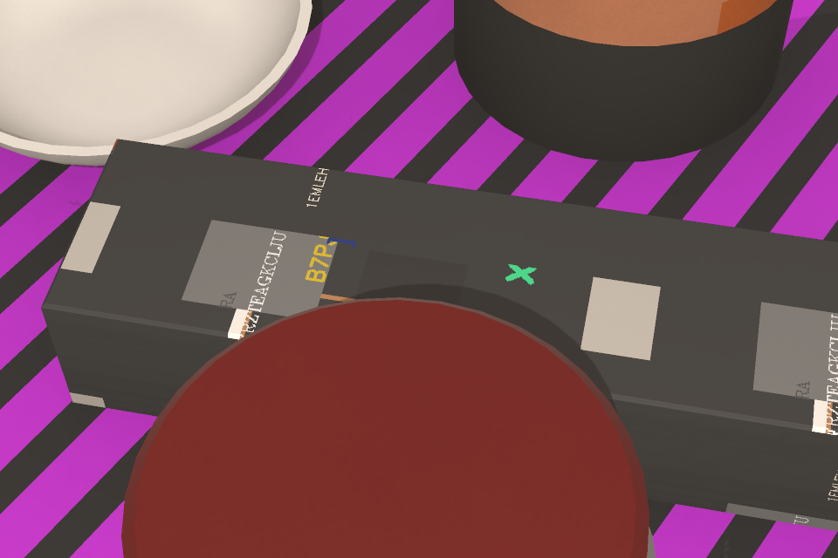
So how far away from us is point <591, 105> in this picture? Answer in inches. Reply in plain English.
The z-distance from the camera to point <591, 105> is 15.2 inches.
Depth to point <325, 329>, please. Answer in inches. Reply in plain English.
The distance from the camera to point <325, 329> is 8.9 inches.
is the camera less than 12 inches away from point <168, 117>
No.
